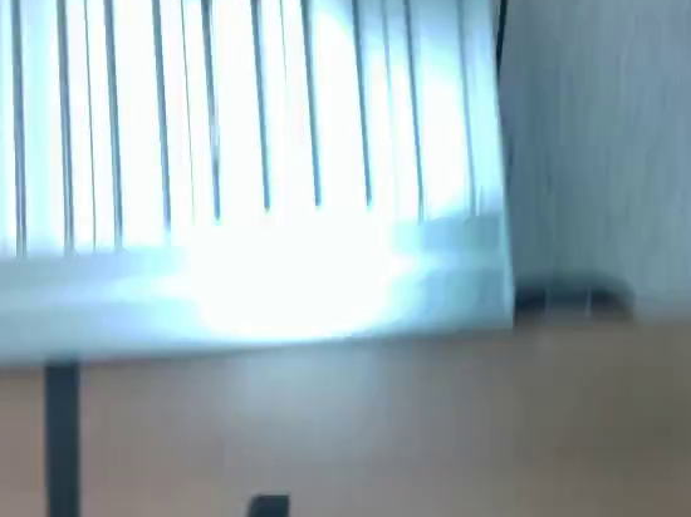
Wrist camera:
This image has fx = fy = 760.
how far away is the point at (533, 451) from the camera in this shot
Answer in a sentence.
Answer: The range from the camera to the point at (533, 451) is 45.9 cm.
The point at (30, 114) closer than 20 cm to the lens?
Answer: no
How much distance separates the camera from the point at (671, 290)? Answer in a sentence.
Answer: The camera sees the point at (671, 290) at a depth of 116.4 cm.
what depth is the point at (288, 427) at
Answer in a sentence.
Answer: From the lens, the point at (288, 427) is about 47.7 cm away.
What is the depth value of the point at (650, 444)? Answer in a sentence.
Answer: As far as I can tell, the point at (650, 444) is 45.2 cm from the camera.
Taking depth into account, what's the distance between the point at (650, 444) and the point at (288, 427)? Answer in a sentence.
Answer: Going straight from the point at (650, 444) to the point at (288, 427) covers 21.4 cm.
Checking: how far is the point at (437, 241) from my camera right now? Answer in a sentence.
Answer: Looking through the camera, the point at (437, 241) is about 42.5 cm away.
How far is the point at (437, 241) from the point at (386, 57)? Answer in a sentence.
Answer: The point at (437, 241) and the point at (386, 57) are 11.2 cm apart.
